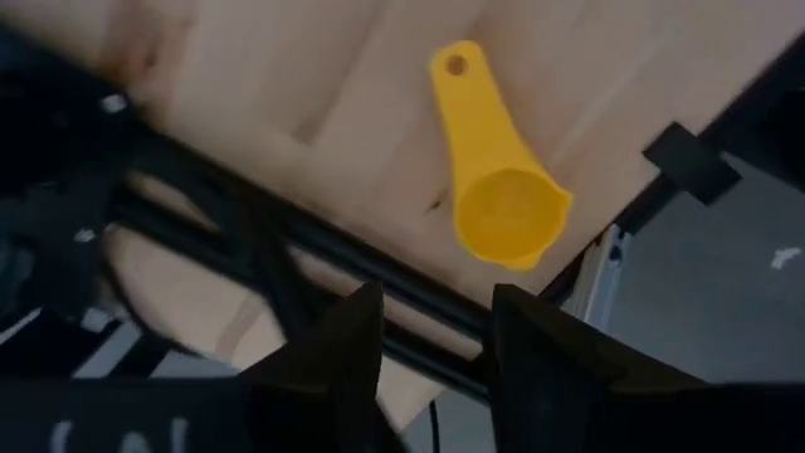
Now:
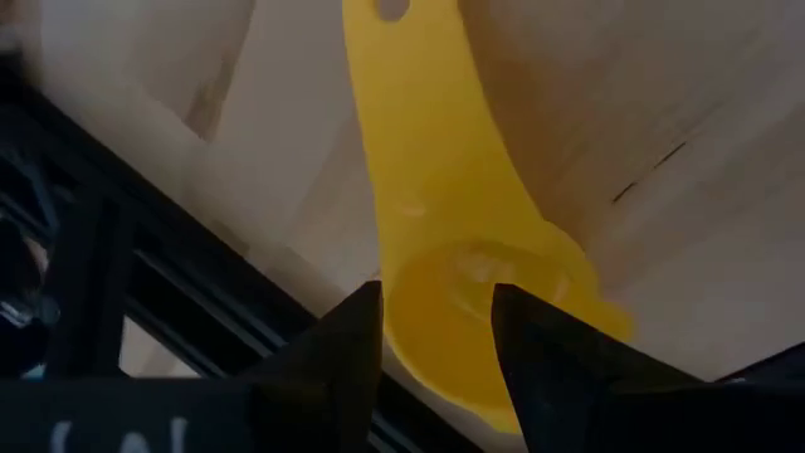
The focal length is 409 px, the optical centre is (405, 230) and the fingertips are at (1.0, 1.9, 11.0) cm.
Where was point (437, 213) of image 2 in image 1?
[484, 161]
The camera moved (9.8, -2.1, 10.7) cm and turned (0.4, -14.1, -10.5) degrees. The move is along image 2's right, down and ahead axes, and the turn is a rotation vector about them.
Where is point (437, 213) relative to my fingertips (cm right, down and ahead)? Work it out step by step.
Match in image 1: (484, 161)
Lens distortion: small
Without the rotation = (484, 161) rotated by (-0.4, 14.1, 10.5) degrees = (608, 185)
Disparity in x = 608 - 437 = 171 px
Pixels from centre = 608 - 405 = 203 px
Depth = (focal length * move right - pixels from centre * move ahead) / disparity = (409 * 9.8 - 203 * 10.7) / 171 = (4008.2 - 2172.1) / 171 = 1836.1 / 171 = 10.7 cm
Right of the camera = (x - centre x) * depth / focal length = (437 - 405) * 10.7 / 409 = 0.8 cm
Down from the camera = (y - centre y) * depth / focal length = (213 - 230) * 10.7 / 409 = -0.4 cm
Offset = (right, down, depth) - fingertips = (0.8, -0.4, 10.7) - (1.0, 1.9, 11.0) = (-0.2, -2.3, -0.3) cm
Would the fingertips close on that exact spot? no
